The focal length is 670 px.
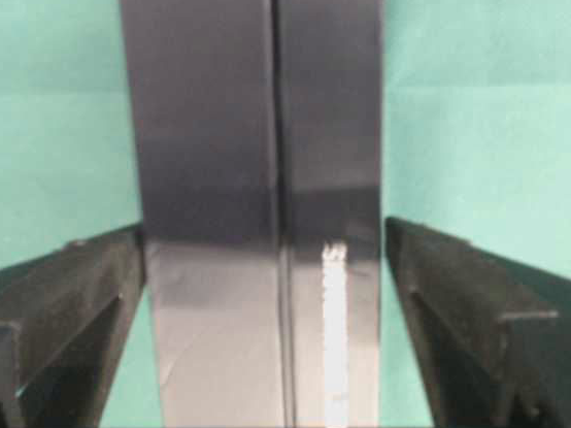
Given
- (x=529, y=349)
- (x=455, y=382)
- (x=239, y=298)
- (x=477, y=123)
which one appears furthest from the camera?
(x=477, y=123)

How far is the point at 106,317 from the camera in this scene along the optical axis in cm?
13.4

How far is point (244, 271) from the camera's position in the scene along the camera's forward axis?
0.479ft

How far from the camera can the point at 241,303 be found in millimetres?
148

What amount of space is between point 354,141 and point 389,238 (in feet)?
0.104

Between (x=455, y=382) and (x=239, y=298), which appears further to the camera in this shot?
(x=239, y=298)

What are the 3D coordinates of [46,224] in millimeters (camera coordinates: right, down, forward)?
(-86, 4, 239)

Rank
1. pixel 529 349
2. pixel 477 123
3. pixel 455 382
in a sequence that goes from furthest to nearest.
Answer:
pixel 477 123 > pixel 455 382 > pixel 529 349

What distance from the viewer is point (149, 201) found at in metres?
0.143

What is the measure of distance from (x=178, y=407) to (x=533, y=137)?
0.145 metres

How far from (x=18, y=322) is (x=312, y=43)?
7.6 centimetres

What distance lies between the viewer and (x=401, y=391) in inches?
10.13

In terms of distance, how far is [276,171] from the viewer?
14.0 centimetres

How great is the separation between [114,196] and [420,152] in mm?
107

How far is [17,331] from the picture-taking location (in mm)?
93

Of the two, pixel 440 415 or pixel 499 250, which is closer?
pixel 440 415

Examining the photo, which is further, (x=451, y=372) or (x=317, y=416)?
(x=317, y=416)

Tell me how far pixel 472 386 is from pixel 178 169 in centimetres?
7.1

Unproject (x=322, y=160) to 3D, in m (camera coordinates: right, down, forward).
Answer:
(0.008, -0.011, 0.139)

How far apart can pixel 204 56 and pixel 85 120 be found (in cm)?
10.7

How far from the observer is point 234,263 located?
14.6 centimetres

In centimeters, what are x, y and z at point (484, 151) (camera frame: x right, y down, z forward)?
(6.7, -2.1, 22.7)

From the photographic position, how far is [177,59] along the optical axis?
0.134 meters
